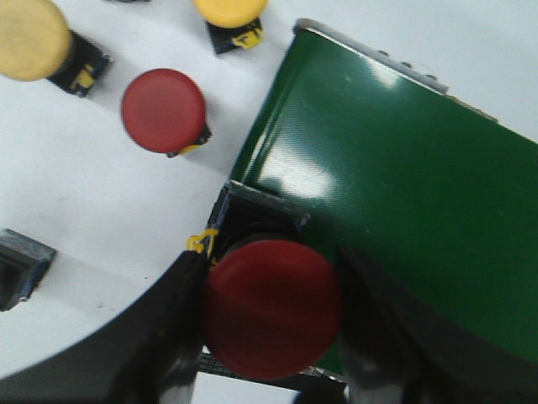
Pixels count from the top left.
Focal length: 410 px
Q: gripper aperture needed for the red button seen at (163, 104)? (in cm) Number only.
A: 3.8
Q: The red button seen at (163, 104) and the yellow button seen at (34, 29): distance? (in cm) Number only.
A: 6.2
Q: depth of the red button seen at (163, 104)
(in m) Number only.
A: 0.188
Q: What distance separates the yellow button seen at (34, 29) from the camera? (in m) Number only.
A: 0.181
